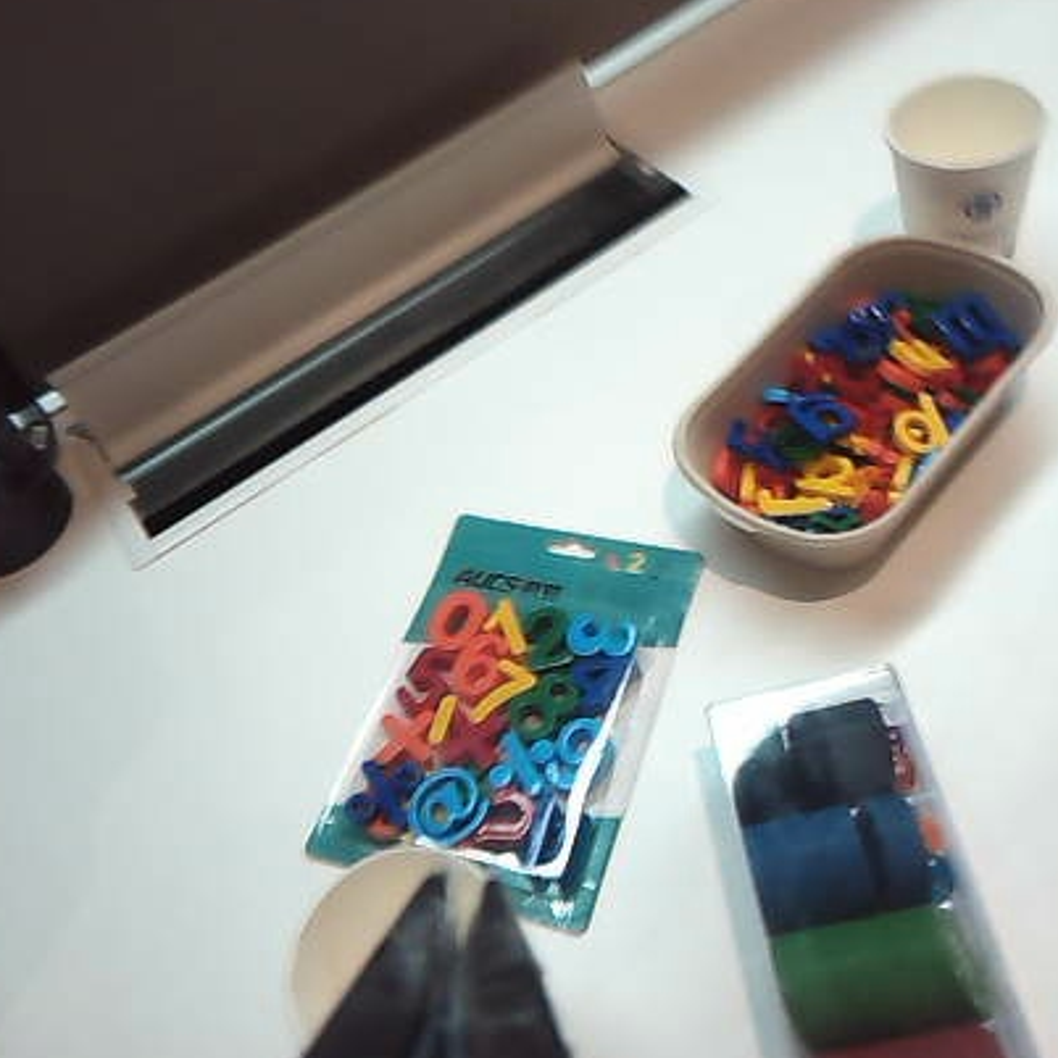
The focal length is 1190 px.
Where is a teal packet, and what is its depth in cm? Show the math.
Pixel: (503, 735)
Endpoints: (393, 670), (642, 748)
Size in pixels = sqrt((642 - 393)^2 + (748 - 670)^2) = 261 px
Physical size ≈ 12.1 cm
Depth = focal length * physical size / size in pixels = 1190 * 12.1 / 261 = 55.2 cm
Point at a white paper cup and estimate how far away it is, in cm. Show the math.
Pixel: (964, 135)
Endpoints: (939, 238), (976, 74)
Size in pixels = sqrt((976 - 939)^2 + (238 - 74)^2) = 168 px
Physical size ≈ 8.4 cm
Depth = focal length * physical size / size in pixels = 1190 * 8.4 / 168 = 59.5 cm
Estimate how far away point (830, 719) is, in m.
0.45
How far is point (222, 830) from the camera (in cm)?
52.5
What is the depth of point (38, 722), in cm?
58.5
